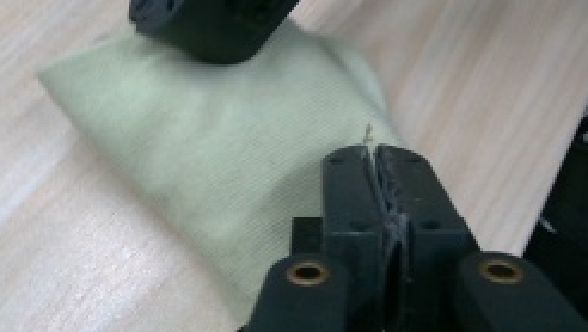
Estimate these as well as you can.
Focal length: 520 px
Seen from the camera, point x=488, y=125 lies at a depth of 144 millimeters.
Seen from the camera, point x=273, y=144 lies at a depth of 102 millimeters.
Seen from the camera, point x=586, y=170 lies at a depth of 347 millimeters.
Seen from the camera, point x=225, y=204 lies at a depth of 102 millimeters.
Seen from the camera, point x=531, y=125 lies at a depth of 145 millimeters.
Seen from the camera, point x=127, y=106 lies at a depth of 115 millimeters.
